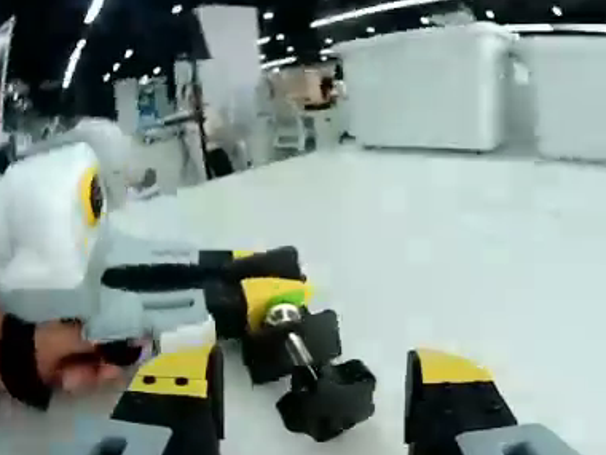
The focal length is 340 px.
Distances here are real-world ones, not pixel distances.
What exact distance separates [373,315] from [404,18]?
5.38 meters

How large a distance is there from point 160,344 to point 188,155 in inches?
77.35

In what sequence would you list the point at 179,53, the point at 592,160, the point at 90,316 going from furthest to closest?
the point at 179,53
the point at 592,160
the point at 90,316

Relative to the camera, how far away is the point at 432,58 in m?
0.59

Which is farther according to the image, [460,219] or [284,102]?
[284,102]

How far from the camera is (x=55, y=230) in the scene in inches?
4.51

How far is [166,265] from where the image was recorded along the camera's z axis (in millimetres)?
187

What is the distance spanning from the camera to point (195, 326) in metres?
0.16

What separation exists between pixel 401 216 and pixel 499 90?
45.8cm

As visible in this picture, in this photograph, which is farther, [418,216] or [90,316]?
[418,216]

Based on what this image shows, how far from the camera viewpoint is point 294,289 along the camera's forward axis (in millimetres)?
193

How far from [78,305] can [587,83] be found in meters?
0.71

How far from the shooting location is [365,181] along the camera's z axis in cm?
52.6

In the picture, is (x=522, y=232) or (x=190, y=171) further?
(x=190, y=171)

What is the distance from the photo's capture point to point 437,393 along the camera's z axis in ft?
0.25

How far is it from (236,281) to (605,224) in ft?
1.15

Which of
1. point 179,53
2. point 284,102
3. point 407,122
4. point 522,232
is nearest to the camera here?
point 522,232

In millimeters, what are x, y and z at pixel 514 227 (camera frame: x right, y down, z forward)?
(206, 5, 284)

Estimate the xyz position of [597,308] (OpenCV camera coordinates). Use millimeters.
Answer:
(183, 59, 147)

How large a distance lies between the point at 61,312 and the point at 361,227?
11.37 inches

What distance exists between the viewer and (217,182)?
656 millimetres

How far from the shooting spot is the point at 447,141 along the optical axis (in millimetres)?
668

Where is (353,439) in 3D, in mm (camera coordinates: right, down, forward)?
(20, 92, 123)
